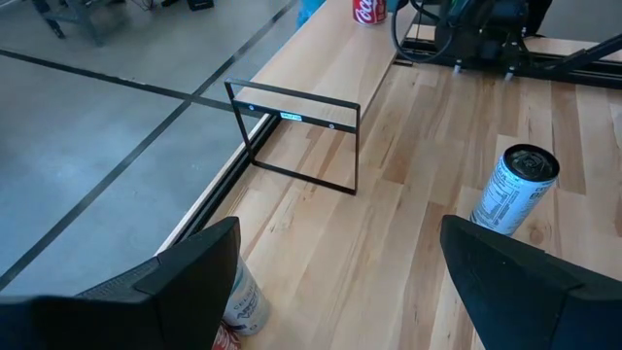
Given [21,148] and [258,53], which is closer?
[21,148]

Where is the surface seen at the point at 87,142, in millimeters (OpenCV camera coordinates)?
(-1425, -223, 1968)

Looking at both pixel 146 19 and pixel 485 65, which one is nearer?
pixel 485 65

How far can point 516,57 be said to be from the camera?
658mm

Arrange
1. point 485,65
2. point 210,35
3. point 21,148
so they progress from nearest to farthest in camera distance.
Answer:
point 485,65 < point 21,148 < point 210,35

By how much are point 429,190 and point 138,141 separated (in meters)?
1.925

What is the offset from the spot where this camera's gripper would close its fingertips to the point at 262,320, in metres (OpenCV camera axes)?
(-0.073, 0.160, 0.284)

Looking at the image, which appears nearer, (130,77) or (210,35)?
(130,77)

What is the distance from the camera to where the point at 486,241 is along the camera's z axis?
0.083m

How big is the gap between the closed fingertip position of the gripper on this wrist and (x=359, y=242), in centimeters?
36.8

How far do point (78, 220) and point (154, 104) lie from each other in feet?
3.075

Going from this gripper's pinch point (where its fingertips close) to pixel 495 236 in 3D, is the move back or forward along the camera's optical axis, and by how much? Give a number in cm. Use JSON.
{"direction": "back", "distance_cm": 2.4}

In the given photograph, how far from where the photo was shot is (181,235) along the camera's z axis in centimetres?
47.8

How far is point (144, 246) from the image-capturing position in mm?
1456

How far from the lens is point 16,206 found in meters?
1.679

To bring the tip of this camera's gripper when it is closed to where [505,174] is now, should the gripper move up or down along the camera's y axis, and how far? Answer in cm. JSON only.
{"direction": "up", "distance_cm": 2.3}

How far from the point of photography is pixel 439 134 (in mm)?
592

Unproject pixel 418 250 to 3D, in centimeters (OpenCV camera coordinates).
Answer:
(15.0, 10.4, 44.9)

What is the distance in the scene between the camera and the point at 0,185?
178.8 cm

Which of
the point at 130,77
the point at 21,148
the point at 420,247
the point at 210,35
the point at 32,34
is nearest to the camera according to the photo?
the point at 420,247

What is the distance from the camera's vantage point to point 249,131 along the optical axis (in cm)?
62.8

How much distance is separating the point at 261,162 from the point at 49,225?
5.337 feet

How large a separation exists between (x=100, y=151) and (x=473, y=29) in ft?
6.962

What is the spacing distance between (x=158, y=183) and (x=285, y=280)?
1504 millimetres

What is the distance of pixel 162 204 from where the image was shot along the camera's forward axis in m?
1.607

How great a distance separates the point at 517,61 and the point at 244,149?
0.598 meters

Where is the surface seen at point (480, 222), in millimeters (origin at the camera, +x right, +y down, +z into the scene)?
(222, 59, 415)
